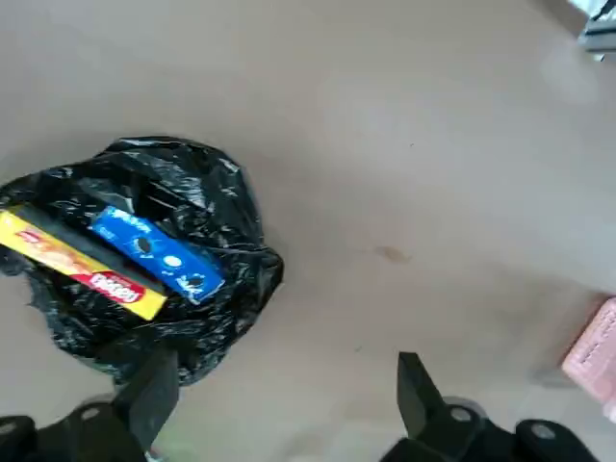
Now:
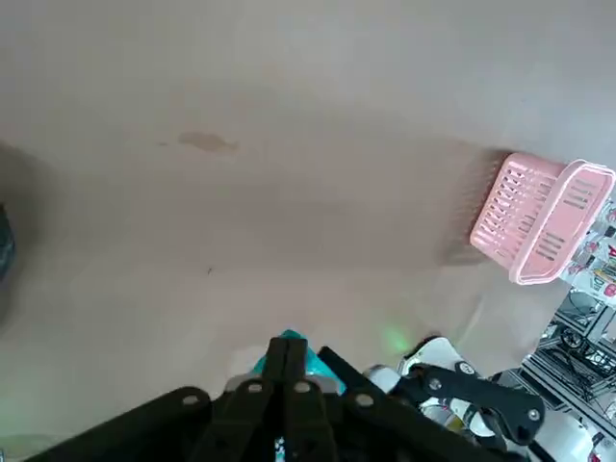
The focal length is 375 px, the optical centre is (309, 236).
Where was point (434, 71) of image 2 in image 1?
[561, 226]
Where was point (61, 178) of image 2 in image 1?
[296, 264]
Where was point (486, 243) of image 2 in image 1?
[579, 373]
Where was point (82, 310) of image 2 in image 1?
[265, 360]
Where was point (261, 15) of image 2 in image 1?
[454, 178]
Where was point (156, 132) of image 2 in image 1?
[363, 243]
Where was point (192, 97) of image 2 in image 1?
[394, 224]
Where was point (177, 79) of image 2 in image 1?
[389, 211]
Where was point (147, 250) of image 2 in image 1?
[325, 324]
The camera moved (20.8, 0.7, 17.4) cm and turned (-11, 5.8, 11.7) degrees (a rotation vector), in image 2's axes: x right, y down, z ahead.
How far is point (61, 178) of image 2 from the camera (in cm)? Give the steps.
Same point in image 1: (296, 264)
Lens distortion: small
Without the rotation = (296, 264) rotated by (11, -5.8, -11.7) degrees = (256, 198)
Disparity in x = 256 − 61 = 195 px
Pixels from centre = 256 − 309 = -53 px
Depth = (focal length × move right − pixels from centre × move ahead) ÷ disparity = (375 × 20.8 − (-53) × 17.4) ÷ 195 = (7800 − (-922.2)) ÷ 195 = 8722.2 ÷ 195 = 44.7 cm
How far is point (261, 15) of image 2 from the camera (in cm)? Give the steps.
Same point in image 1: (454, 178)
Lens distortion: small
Without the rotation = (454, 178) rotated by (11, -5.8, -11.7) degrees = (396, 79)
Disparity in x = 396 − 261 = 135 px
Pixels from centre = 396 − 309 = 87 px
Depth = (focal length × move right − pixels from centre × move ahead) ÷ disparity = (375 × 20.8 − 87 × 17.4) ÷ 135 = (7800 − 1513.8) ÷ 135 = 6286.2 ÷ 135 = 46.6 cm
